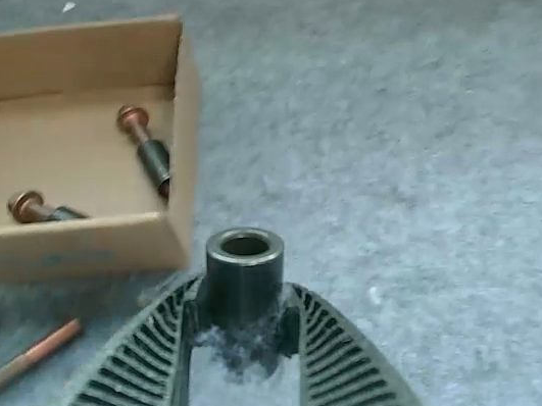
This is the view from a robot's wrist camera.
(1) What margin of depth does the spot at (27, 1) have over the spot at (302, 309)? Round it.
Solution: 30 cm
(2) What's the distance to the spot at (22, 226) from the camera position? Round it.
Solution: 21 cm
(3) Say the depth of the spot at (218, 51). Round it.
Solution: 35 cm
